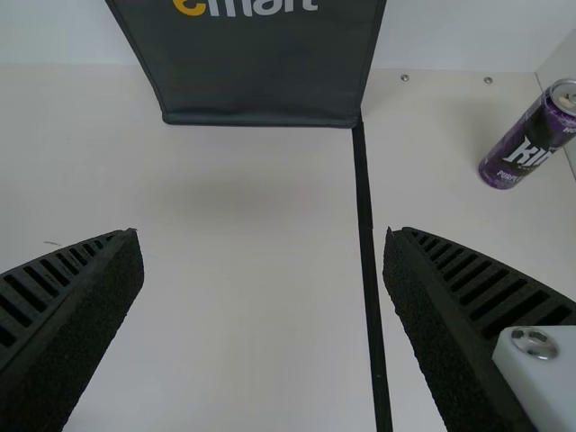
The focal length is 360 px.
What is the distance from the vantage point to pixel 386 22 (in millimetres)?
527

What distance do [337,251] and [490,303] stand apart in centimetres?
38.1

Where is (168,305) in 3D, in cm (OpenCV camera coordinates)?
(-14.4, 10.8, 42.4)

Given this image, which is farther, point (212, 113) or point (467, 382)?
point (212, 113)

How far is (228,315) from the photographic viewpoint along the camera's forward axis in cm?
42.0

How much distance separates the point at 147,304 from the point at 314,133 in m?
0.331

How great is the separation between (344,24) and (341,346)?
36.6cm

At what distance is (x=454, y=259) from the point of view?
3.59 inches

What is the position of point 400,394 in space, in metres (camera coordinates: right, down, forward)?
(0.123, 0.197, 0.387)

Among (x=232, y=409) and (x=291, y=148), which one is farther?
(x=291, y=148)

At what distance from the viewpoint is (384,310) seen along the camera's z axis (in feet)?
1.396

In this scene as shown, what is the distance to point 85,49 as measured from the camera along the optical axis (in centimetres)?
56.6

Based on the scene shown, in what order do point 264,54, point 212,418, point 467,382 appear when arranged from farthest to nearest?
point 264,54
point 212,418
point 467,382

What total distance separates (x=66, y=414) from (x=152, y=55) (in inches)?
17.54

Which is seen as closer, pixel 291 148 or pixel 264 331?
pixel 264 331

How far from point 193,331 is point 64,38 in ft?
1.628

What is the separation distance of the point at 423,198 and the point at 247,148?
26.0 cm

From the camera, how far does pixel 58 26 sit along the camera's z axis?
52.9cm

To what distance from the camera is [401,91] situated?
57.5cm

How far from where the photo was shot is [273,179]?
50.0 centimetres

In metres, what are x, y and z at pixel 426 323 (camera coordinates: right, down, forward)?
(0.033, 0.026, 0.084)

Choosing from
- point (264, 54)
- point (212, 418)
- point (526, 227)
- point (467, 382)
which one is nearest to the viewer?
point (467, 382)

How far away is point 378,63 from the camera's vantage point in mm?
593
